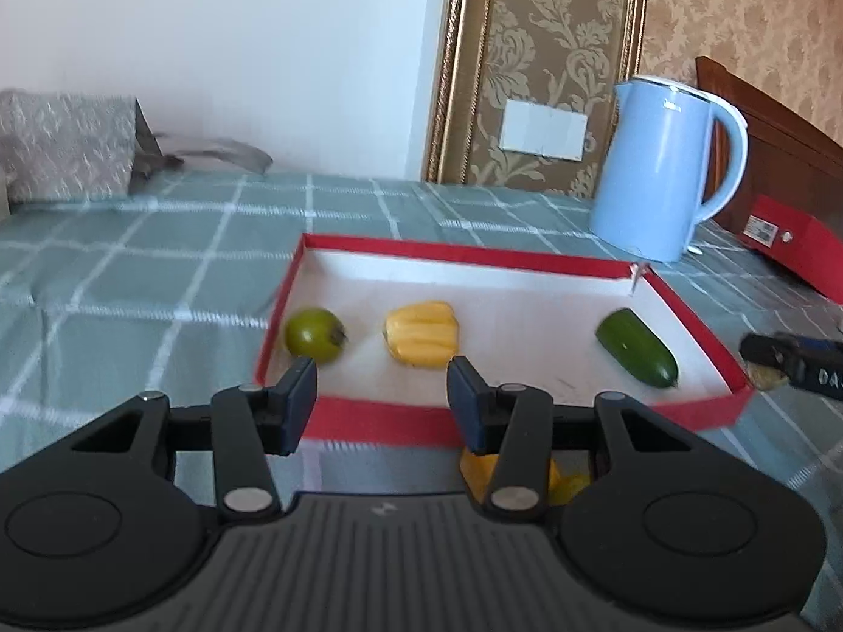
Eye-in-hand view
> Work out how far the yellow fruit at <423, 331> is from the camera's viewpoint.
27.2 centimetres.
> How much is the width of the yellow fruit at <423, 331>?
4.6 centimetres.
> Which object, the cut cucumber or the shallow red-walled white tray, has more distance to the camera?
The shallow red-walled white tray.
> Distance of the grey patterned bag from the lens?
42.3 centimetres.
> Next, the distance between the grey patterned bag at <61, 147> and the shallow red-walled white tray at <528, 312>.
52.4 centimetres.
